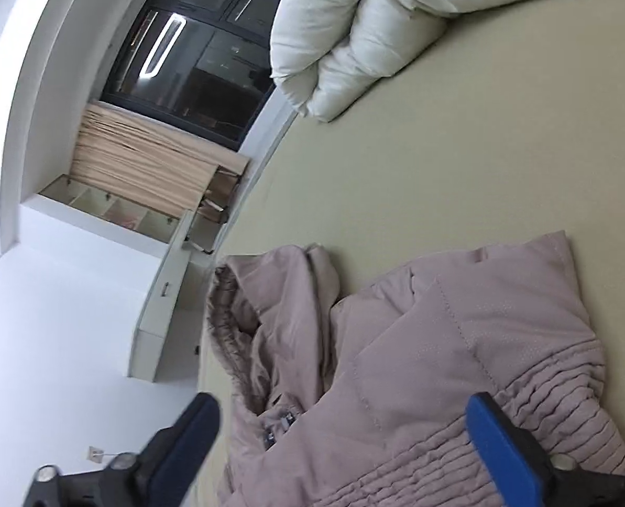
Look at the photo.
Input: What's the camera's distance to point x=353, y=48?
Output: 515 mm or so.
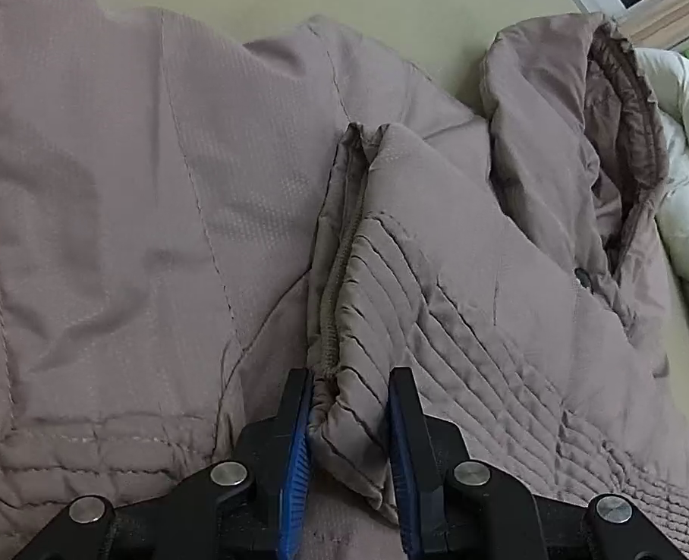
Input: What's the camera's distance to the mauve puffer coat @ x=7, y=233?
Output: 118 mm or so.
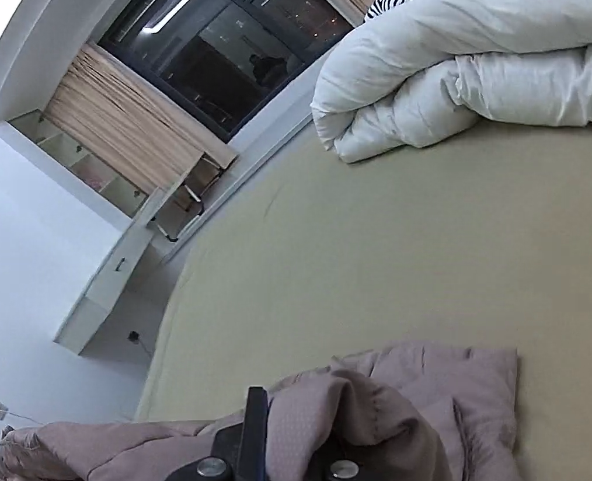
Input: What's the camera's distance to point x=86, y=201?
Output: 2204 mm or so.
